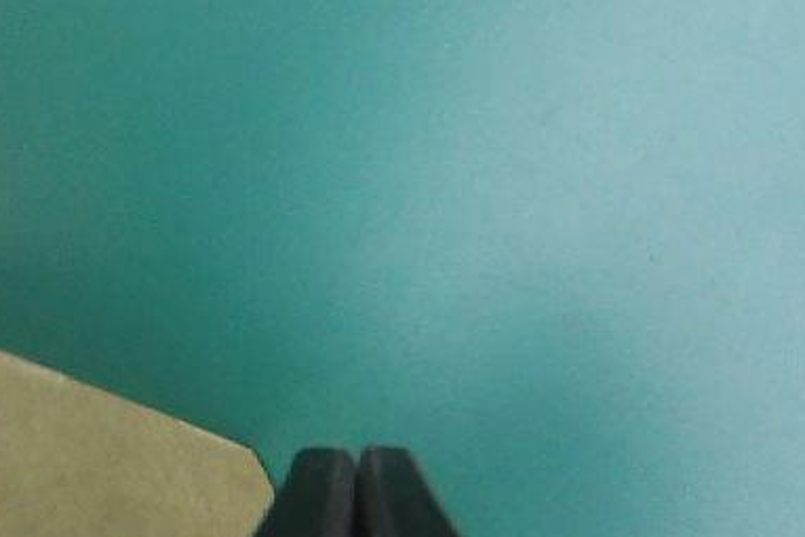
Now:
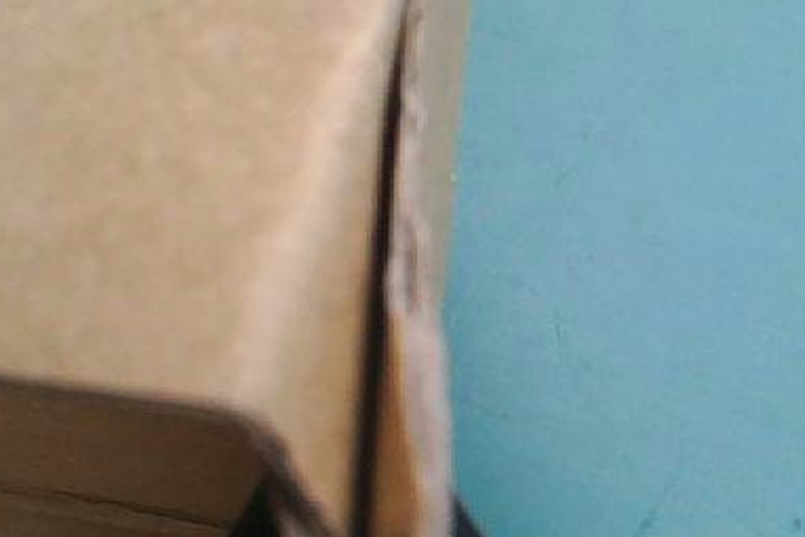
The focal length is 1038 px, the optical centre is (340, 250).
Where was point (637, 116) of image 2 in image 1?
[672, 376]
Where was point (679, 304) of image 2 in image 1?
out of view
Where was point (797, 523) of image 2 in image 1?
out of view
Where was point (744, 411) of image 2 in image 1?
out of view
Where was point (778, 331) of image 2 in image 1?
out of view
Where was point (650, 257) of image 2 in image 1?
out of view
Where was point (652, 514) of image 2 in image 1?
out of view
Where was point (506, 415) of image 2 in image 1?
out of view
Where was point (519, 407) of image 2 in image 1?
out of view
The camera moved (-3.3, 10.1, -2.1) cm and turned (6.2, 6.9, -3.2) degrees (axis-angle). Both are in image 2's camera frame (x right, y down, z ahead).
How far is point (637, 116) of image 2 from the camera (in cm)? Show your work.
Match in image 1: (672, 376)
Lens distortion: small
With the camera's turn undone = (672, 376) rotated by (-6.2, -6.9, 3.2) degrees = (533, 501)
Shift in y = 501 - 116 = 385 px
Pixels from centre = 501 - 250 = 251 px
Depth = (focal length × move down - pixels from centre × move ahead) / shift = (1038 × 10.1 - 251 × (-2.1)) / 385 = (10483.8 - (-527.1)) / 385 = 11010.9 / 385 = 28.6 cm
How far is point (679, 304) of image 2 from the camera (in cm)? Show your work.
Match in image 1: out of view, so can't triangulate
Depth by eye ≈ 27.7 cm
